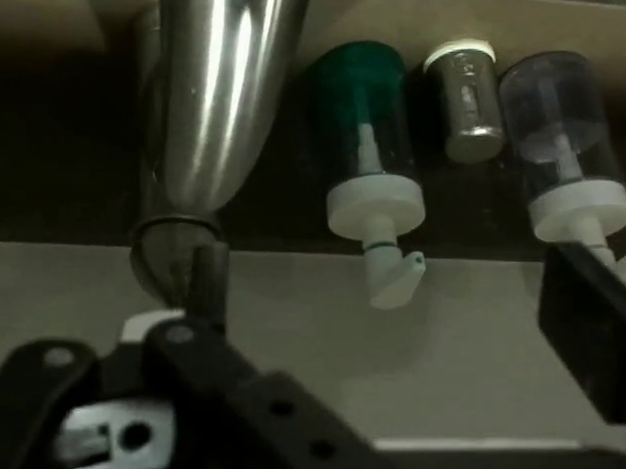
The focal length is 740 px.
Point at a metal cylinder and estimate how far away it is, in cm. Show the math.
Location: (458, 64)
Opposite edges: (455, 41), (479, 162)
Span in pixels = sqrt((479 - 455)^2 + (162 - 41)^2) = 123 px
Real span: about 8.2 cm
Distance = focal length * real span / span in pixels = 740 * 8.2 / 123 = 49.3 cm
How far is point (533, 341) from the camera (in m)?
0.523
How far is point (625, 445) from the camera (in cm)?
50.6
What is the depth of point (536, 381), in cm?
51.1
